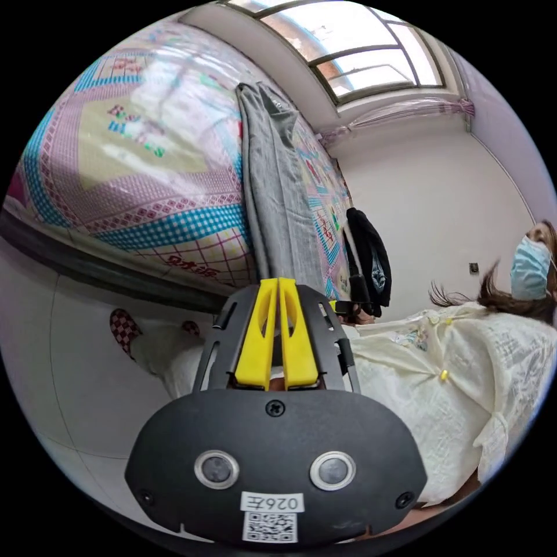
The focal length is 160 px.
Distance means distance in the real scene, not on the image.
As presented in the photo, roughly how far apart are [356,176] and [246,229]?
181.8 cm

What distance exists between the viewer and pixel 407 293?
1041 millimetres

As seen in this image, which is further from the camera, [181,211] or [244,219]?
[244,219]

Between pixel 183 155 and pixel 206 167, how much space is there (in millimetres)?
42

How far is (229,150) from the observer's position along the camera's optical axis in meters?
0.233

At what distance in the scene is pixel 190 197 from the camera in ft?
0.569

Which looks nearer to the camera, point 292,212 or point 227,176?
point 227,176

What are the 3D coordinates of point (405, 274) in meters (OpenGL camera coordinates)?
(0.988, 0.075, -1.064)

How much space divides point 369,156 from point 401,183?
1.692 feet

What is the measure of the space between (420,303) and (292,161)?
4.144 ft

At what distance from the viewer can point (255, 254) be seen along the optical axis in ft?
0.840

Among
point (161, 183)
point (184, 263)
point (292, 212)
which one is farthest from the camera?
point (292, 212)

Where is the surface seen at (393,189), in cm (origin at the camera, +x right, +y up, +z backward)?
(106.2, 89.2, -116.0)

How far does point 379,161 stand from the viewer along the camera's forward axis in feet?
4.055

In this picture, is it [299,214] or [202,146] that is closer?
[202,146]

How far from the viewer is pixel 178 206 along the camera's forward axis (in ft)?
0.530

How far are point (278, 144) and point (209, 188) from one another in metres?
0.311

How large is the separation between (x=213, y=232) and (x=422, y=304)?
1390mm

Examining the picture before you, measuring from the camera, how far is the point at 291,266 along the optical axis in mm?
313

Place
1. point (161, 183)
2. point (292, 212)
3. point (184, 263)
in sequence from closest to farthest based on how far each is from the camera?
point (161, 183), point (184, 263), point (292, 212)

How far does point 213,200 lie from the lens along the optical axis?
206 mm

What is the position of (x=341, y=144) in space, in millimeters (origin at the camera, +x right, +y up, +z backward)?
(677, 1565, -1342)

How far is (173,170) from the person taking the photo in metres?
0.150
